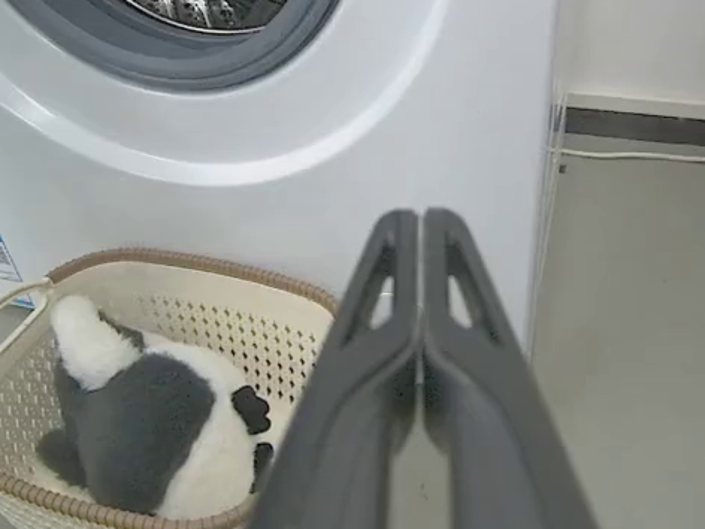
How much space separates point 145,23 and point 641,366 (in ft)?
1.855

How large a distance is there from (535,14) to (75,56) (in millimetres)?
377

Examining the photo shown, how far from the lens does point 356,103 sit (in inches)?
21.01

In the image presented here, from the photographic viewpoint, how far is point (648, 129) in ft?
3.295

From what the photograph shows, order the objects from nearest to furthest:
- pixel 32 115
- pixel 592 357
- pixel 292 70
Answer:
pixel 292 70
pixel 32 115
pixel 592 357

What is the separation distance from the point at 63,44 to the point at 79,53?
0.015 m

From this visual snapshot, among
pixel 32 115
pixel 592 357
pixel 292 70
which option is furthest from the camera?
pixel 592 357

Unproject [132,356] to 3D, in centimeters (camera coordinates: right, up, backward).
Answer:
(-18.0, -7.3, -62.6)

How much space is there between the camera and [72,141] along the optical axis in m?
0.639

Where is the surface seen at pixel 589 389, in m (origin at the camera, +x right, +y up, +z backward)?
(0.230, -0.121, -0.719)

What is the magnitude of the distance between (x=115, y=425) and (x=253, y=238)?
0.592 feet

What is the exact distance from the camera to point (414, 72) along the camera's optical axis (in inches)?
19.09

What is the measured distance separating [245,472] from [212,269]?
0.576ft

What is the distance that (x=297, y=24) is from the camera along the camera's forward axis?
51.1cm

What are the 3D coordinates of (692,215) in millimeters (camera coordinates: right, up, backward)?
(427, 61, -899)

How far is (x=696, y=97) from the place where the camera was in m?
0.960

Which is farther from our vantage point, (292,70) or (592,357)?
(592,357)

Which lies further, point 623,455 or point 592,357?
point 592,357

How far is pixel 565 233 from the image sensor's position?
0.889 m

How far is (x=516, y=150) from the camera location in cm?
49.8

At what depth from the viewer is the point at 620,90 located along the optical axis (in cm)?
98.6

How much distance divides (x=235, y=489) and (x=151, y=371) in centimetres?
11.4
